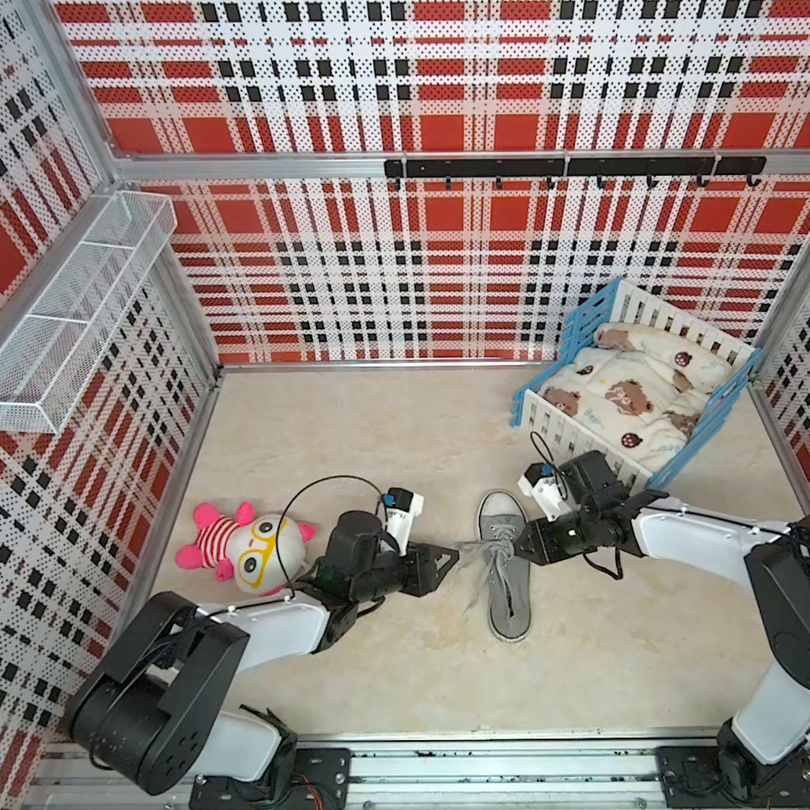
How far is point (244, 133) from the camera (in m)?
0.89
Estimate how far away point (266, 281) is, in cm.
113.6
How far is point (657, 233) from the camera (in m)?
1.05
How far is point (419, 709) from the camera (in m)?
0.81
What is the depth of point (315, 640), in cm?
64.0
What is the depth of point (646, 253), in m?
1.08
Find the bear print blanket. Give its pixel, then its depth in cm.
(650, 396), 103.9 cm
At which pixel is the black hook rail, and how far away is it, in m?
(447, 167), 0.899 m
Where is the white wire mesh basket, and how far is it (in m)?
(32, 383), 0.698 m
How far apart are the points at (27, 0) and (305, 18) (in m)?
0.35
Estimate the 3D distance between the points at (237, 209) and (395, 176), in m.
0.30
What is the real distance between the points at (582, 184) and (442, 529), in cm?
63.1
